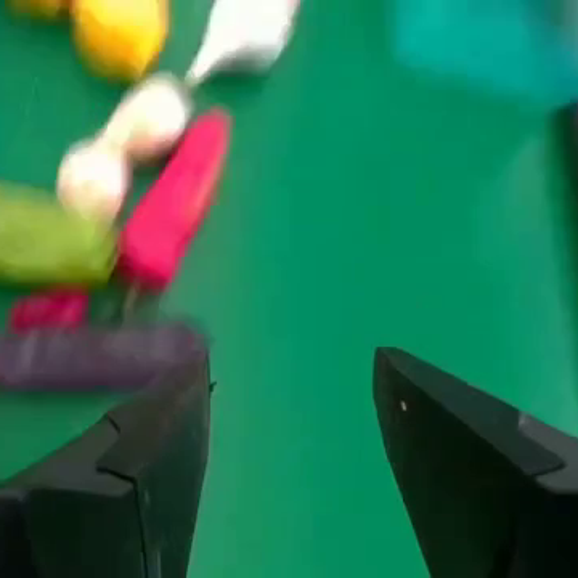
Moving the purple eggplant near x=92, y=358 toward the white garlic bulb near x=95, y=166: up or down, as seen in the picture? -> up
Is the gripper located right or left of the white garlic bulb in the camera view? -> right
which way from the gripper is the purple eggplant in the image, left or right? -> left
